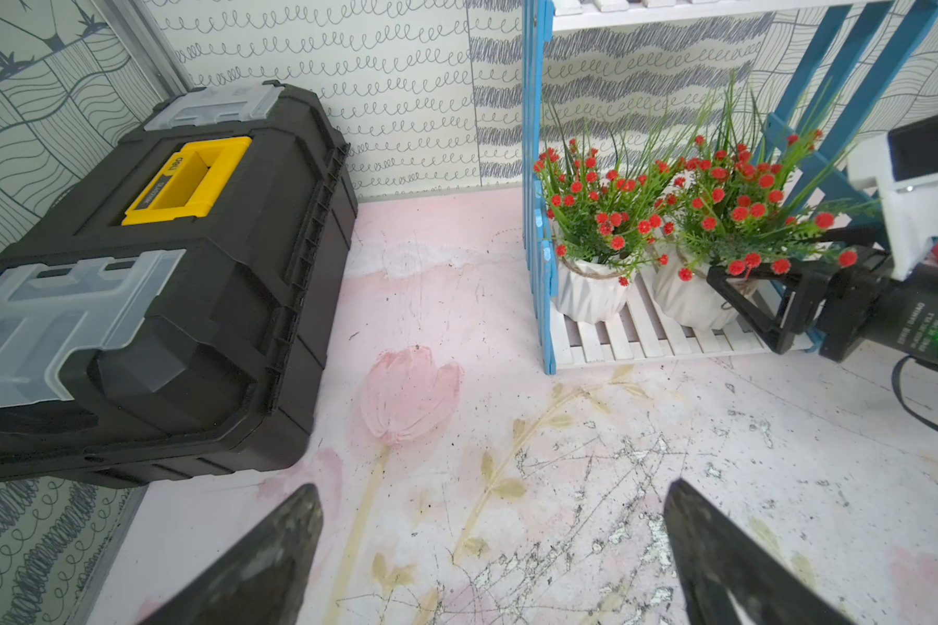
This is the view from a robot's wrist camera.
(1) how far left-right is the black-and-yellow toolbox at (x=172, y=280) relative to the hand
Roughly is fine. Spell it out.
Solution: Twenty-two centimetres to the left.
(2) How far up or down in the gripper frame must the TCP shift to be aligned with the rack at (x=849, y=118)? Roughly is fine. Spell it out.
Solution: Nine centimetres up.
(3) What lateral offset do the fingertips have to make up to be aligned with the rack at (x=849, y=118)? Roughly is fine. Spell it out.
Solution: Thirty-two centimetres to the right.
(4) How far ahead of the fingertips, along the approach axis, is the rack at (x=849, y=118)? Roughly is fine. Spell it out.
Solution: Twenty-nine centimetres.
